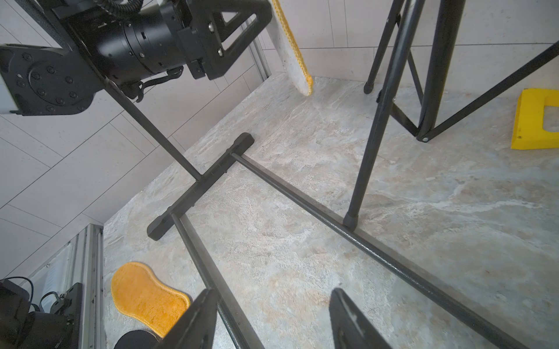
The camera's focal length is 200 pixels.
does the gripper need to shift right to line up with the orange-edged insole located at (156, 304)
No
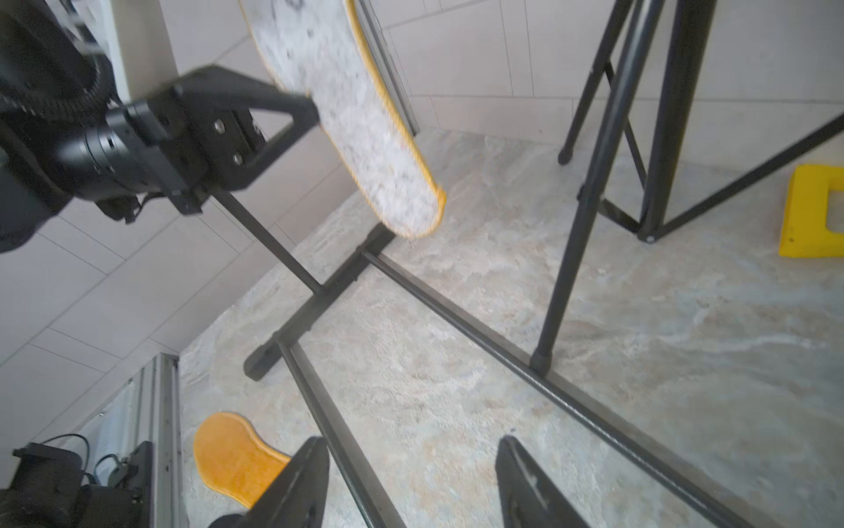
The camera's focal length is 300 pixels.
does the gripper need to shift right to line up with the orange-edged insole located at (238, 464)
No
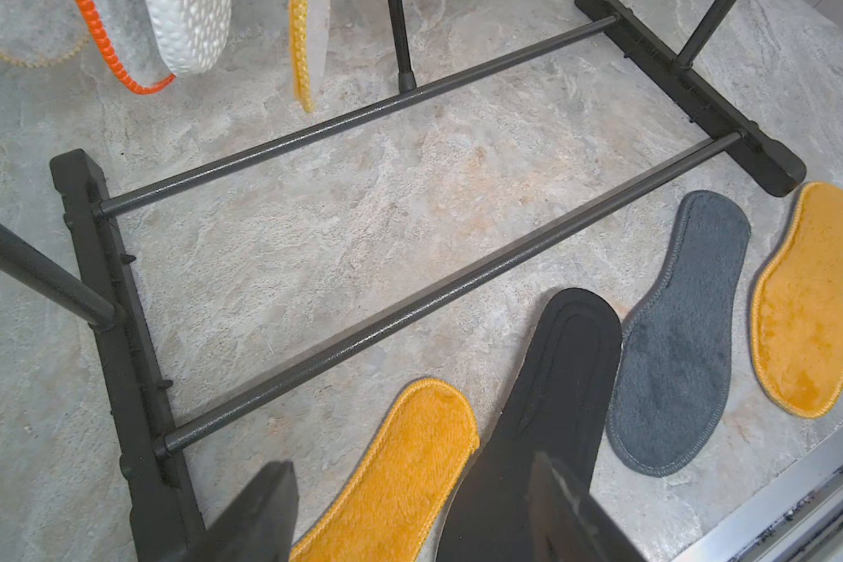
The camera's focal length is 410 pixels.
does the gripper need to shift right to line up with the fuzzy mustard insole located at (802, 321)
Yes
